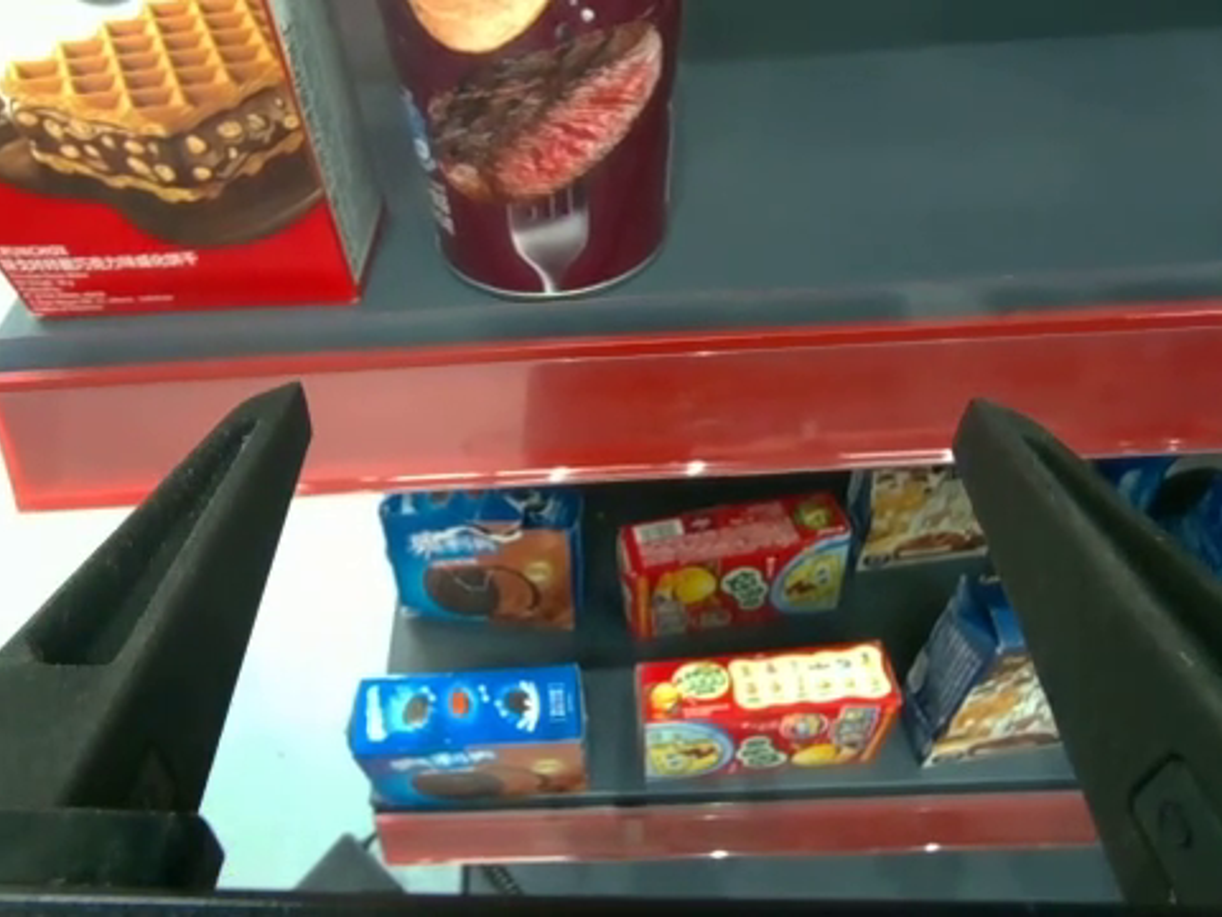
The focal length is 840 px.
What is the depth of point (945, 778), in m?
0.463
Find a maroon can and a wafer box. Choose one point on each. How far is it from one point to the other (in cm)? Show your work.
Maroon can: pixel (533, 75), depth ≈ 17.8 cm
Wafer box: pixel (133, 131), depth ≈ 18.6 cm
Difference across the image ≈ 9.1 cm
Depth difference = 18.6 − 17.8 = 0.8 cm
Total distance = √(difference across the image² + depth difference²) = √(9.1² + 0.8²) = 9.1 cm
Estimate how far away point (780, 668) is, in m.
0.442
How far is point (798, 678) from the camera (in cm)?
43.7
